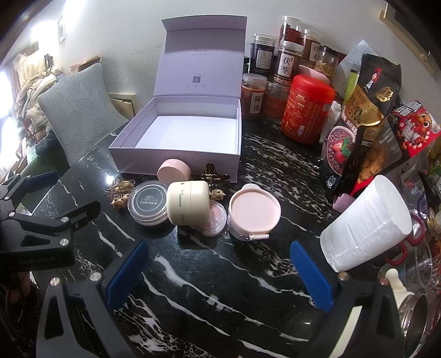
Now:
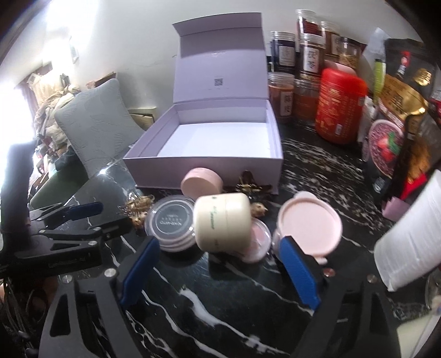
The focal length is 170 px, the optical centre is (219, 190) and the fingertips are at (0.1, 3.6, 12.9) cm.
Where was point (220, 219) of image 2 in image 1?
[185, 201]
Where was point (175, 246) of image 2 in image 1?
[151, 221]
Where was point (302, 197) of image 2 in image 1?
[250, 188]
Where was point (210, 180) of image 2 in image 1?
[180, 169]
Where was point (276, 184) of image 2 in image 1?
[234, 174]
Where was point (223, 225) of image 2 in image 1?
[188, 205]
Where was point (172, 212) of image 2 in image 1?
[149, 194]
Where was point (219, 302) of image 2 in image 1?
[186, 267]
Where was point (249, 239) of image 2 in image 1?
[207, 217]
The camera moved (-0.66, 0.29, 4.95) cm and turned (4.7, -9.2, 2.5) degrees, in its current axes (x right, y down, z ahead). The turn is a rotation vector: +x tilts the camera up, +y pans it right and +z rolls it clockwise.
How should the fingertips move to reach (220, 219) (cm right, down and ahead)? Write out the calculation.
Same point in image 1: (185, 201)
Lens distortion: small
Without the rotation = (185, 201) rotated by (-4.7, 9.2, -2.5) degrees = (213, 216)
Disparity in x = 213 − 220 = -7 px, too small to triangulate
Estimated depth ≈ 13.1 cm
Right of the camera = (x − centre x) × depth / focal length = (220 − 219) × 13.1 / 170 = 0.1 cm
Down from the camera = (y − centre y) × depth / focal length = (219 − 190) × 13.1 / 170 = 2.2 cm
Offset = (right, down, depth) − fingertips = (0.1, 2.2, 13.1) − (0.1, 3.6, 12.9) = (0.0, -1.4, 0.2) cm
Between the fingers? maybe
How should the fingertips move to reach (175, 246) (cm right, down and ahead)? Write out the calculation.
Same point in image 1: (151, 221)
Lens distortion: too large to triangulate
Estimated depth ≈ 15.8 cm
Right of the camera ≈ -4.3 cm
Down from the camera ≈ 5.6 cm
Offset = (right, down, depth) − fingertips = (-4.3, 5.6, 15.8) − (0.1, 3.6, 12.9) = (-4.4, 2.0, 2.9) cm
Between the fingers? no
